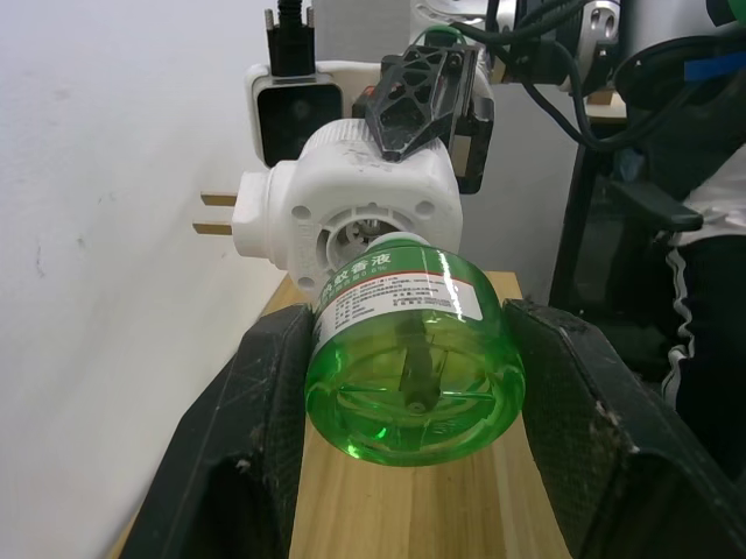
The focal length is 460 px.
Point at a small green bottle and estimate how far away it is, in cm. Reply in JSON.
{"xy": [415, 383], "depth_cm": 8.4}
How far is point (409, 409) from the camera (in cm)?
8.7
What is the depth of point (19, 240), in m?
0.263
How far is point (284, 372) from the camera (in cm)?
7.0
